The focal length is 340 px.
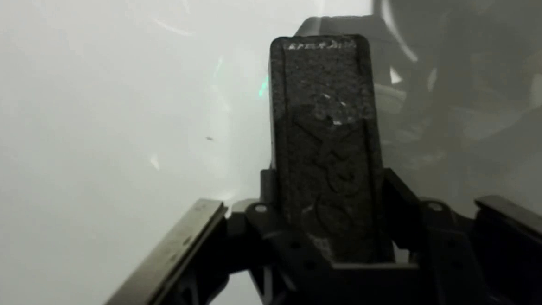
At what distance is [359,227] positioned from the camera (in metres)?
0.137

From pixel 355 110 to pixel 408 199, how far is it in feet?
0.143

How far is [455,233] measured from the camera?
0.104 meters

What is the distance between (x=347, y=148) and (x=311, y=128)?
0.017m

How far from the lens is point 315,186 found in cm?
13.9

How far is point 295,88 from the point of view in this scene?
0.150 m

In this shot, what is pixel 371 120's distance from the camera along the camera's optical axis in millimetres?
149

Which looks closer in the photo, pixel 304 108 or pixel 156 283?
pixel 156 283

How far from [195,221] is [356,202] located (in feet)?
0.216

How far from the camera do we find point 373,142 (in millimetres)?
146

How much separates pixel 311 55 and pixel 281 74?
1.7 cm

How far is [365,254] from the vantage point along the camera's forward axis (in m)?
0.136

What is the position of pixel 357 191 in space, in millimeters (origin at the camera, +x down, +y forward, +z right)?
(16, 141, 36)

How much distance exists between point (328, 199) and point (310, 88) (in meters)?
0.049

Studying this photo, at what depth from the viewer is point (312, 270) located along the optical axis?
0.086m

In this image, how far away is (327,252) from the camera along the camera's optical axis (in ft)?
0.452

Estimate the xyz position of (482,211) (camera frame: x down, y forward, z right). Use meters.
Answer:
(0.021, 0.120, 0.075)

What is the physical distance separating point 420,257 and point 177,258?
73mm

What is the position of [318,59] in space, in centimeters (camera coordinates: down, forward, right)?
(-4.2, 15.5, 2.2)

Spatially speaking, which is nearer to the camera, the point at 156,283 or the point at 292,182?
the point at 156,283

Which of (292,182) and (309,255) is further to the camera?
(292,182)
